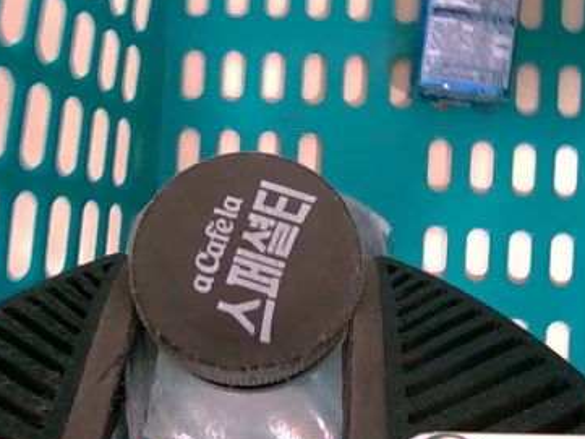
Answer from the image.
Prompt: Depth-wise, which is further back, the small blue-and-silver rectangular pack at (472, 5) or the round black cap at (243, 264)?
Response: The small blue-and-silver rectangular pack.

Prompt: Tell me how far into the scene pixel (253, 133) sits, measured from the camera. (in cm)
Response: 27.8 cm.

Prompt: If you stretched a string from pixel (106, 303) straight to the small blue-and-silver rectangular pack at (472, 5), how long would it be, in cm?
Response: 20.2 cm.

